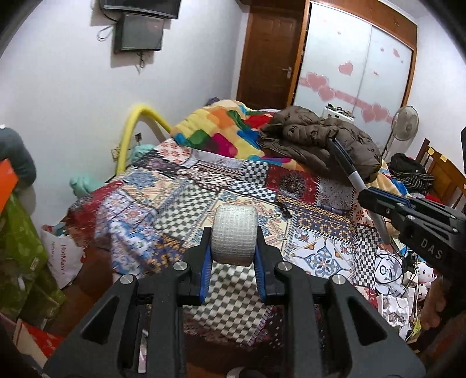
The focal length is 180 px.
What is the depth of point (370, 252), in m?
0.480
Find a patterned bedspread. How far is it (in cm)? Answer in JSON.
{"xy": [154, 210], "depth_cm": 43.9}
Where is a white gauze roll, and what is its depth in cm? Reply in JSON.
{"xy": [235, 223], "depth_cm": 9.6}
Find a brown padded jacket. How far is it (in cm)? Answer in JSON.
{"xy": [296, 134], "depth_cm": 67.0}
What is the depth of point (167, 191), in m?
0.513
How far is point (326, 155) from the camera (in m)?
0.586
